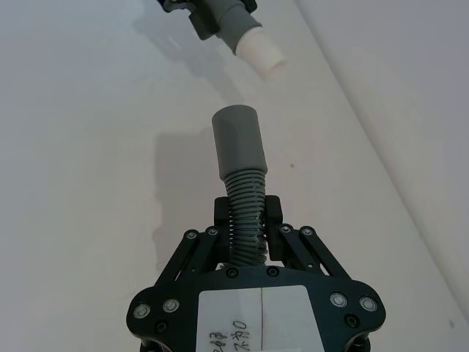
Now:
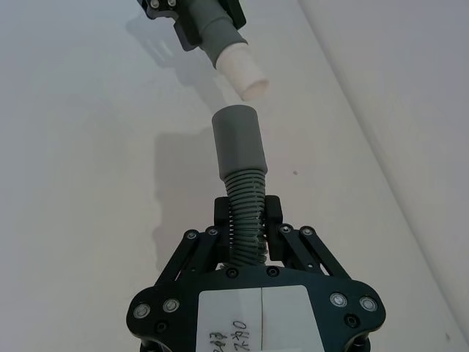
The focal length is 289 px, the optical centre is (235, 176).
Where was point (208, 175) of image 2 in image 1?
[201, 167]
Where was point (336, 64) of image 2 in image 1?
[327, 49]
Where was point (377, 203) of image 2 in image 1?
[374, 188]
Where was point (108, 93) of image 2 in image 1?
[93, 87]
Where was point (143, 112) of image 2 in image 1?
[131, 105]
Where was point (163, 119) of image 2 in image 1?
[151, 111]
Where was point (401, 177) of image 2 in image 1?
[397, 160]
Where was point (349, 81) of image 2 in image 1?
[341, 66]
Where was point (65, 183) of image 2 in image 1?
[54, 181]
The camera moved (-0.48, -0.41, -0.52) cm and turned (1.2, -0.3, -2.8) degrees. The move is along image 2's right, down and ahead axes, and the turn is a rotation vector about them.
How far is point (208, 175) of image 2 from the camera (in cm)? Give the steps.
Same point in image 1: (201, 167)
Lens distortion: small
Without the rotation = (201, 167) rotated by (-1.2, 0.3, 2.8) degrees = (203, 171)
Parallax in x = 203 − 208 = -5 px, too small to triangulate
Estimated depth ≈ 29.6 cm
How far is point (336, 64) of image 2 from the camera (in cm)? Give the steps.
Same point in image 1: (327, 49)
Lens distortion: small
Without the rotation = (327, 49) rotated by (-1.2, 0.3, 2.8) degrees = (334, 61)
Parallax in y = 61 − 64 = -3 px, too small to triangulate
Estimated depth ≈ 46.5 cm
